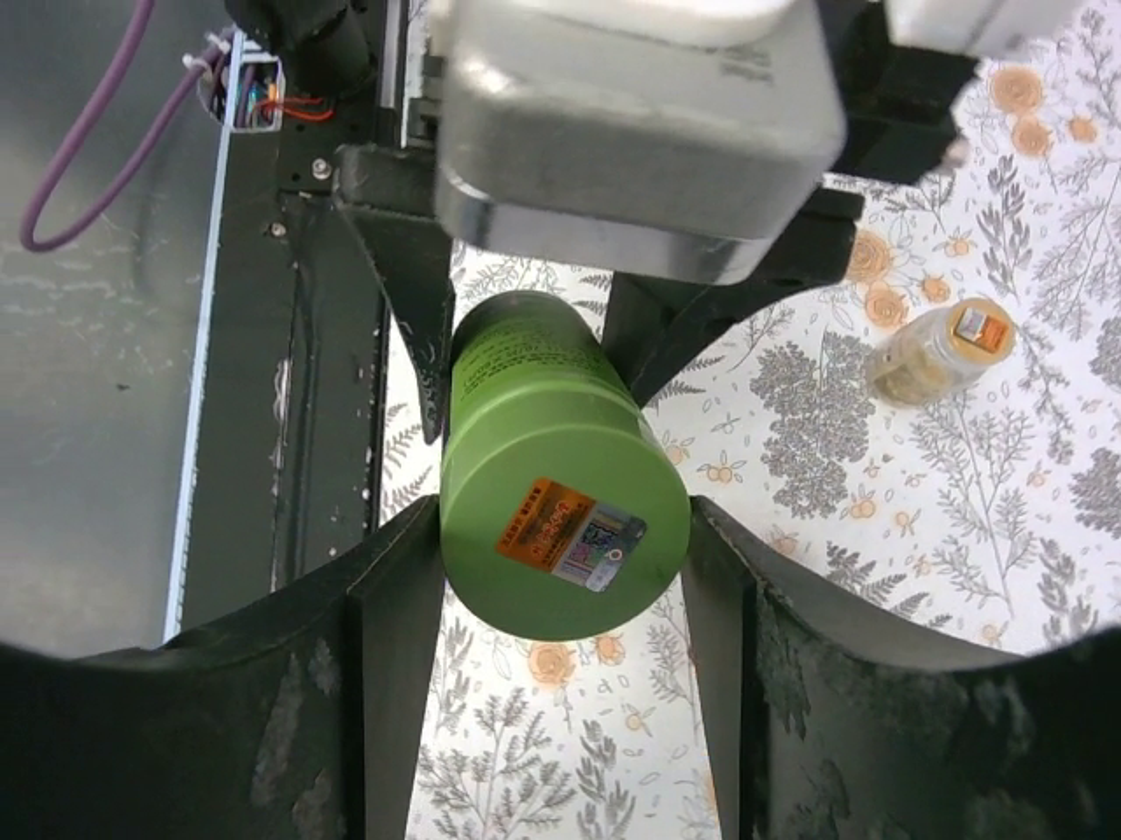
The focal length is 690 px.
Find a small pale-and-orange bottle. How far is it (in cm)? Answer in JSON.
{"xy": [941, 347], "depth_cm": 38.4}
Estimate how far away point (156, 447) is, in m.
0.467
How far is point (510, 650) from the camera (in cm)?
44.2
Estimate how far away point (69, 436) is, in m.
0.470
